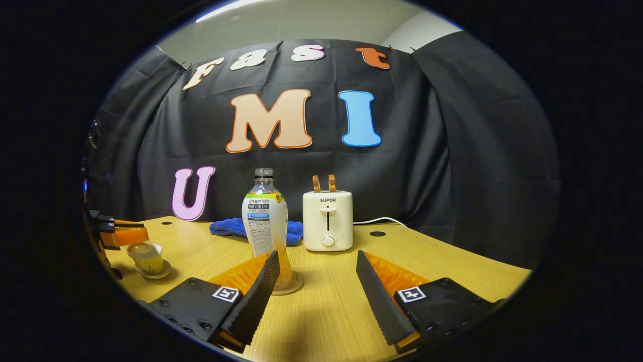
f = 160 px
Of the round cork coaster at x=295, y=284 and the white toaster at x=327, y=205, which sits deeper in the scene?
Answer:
white toaster
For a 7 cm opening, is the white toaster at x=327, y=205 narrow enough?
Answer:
no
